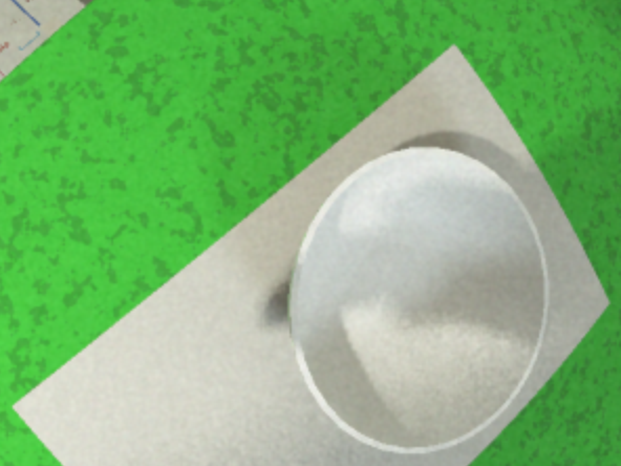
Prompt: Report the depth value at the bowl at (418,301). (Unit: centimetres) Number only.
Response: 32

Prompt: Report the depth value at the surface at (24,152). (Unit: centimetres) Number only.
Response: 26

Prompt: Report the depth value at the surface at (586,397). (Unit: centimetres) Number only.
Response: 36

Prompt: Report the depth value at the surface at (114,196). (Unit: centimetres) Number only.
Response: 27

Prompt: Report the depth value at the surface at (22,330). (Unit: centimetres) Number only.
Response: 25

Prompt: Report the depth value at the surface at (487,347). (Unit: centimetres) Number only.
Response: 31

